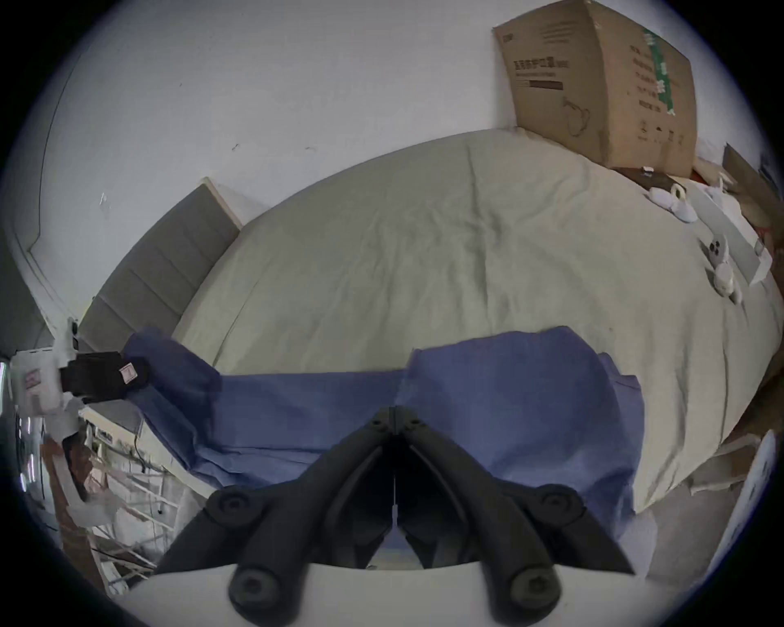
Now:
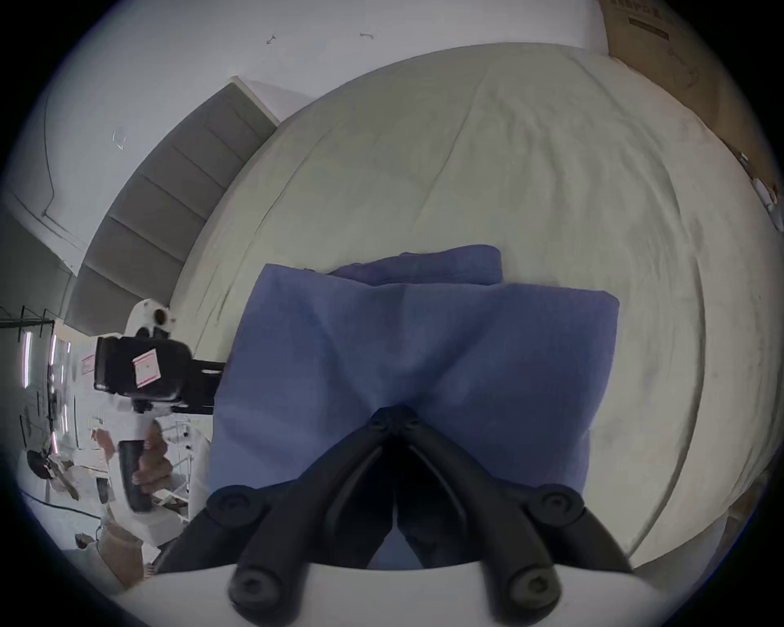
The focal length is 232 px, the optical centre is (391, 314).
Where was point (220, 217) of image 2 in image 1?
[194, 319]
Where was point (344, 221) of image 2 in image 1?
[275, 345]
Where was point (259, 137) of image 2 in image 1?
[224, 241]
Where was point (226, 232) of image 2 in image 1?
[200, 335]
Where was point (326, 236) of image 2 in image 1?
[265, 354]
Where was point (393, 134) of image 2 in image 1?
[309, 274]
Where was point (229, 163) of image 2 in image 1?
[200, 264]
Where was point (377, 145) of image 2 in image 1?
[299, 283]
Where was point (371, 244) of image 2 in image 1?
[287, 362]
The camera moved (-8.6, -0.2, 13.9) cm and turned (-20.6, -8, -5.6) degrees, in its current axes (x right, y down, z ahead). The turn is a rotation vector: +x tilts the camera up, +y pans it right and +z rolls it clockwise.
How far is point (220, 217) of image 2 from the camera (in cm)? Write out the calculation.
Match in image 1: (194, 319)
Lens distortion: too large to triangulate
Depth by eye: about 47.2 cm
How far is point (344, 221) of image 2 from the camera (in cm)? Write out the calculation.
Match in image 1: (275, 345)
Lens distortion: too large to triangulate
Depth by eye: about 20.6 cm
